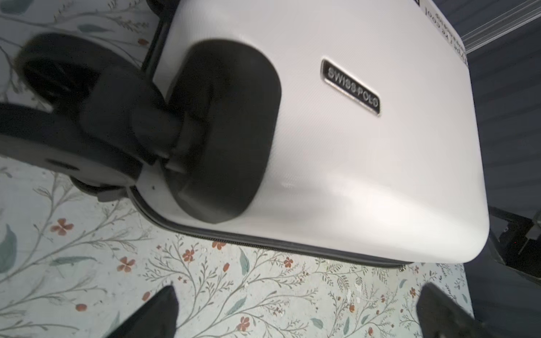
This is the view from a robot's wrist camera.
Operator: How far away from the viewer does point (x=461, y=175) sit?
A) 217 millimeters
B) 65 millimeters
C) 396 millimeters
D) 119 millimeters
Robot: A
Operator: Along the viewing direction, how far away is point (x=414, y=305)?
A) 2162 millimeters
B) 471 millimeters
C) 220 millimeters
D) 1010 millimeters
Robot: B
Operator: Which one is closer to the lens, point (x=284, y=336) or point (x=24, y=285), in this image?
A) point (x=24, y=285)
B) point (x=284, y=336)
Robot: A
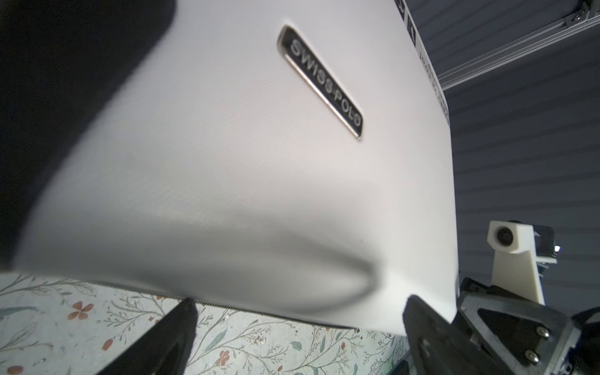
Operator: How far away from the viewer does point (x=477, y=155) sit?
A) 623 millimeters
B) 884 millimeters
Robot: A
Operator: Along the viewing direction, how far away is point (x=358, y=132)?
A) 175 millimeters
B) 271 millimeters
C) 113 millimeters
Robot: C
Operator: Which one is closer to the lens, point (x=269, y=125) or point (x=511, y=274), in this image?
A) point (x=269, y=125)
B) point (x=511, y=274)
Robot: A
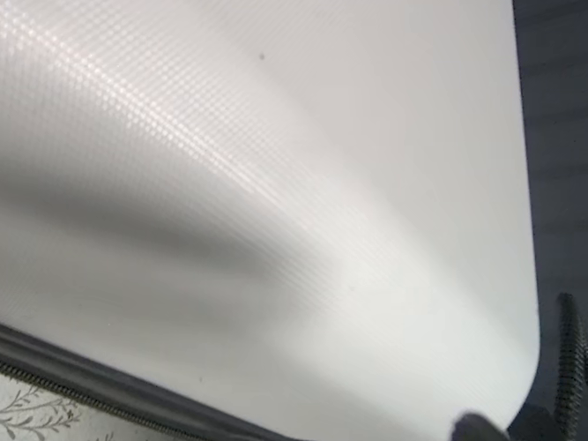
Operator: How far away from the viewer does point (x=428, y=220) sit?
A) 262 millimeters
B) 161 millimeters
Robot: B
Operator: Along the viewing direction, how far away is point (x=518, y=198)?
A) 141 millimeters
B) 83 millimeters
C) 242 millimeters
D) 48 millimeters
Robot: C
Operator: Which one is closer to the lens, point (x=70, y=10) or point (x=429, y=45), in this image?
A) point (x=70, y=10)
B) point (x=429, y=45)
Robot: A
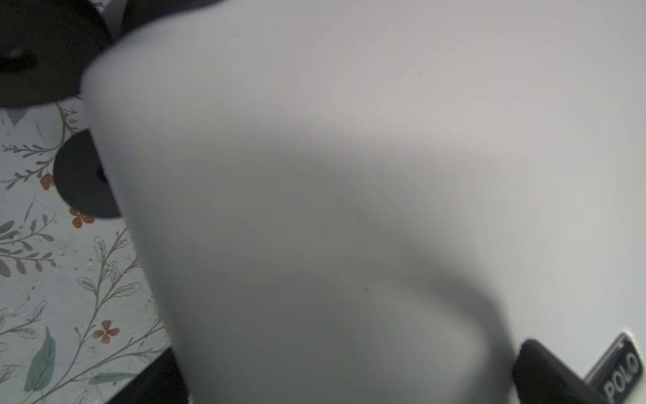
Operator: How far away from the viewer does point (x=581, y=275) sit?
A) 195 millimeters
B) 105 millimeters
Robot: B
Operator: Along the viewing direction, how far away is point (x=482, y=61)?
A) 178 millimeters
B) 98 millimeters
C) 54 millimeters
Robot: B
